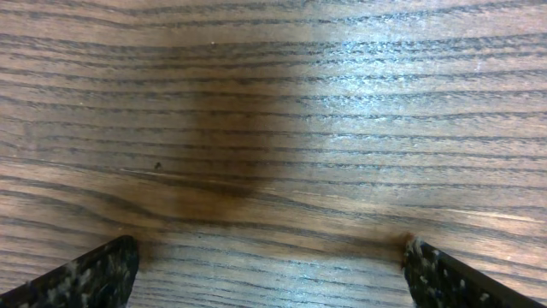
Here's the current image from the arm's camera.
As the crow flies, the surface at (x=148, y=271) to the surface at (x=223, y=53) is 7.7 cm.
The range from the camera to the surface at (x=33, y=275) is 9.6 cm.
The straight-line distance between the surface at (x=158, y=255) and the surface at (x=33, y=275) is 4.5 cm.
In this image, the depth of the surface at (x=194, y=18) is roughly 7.9 cm.
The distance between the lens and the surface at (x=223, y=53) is 8.1 cm.
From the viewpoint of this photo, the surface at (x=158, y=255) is 9.4 cm away.
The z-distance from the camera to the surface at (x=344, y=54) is 8.0 cm.
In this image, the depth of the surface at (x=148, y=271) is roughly 9.5 cm.
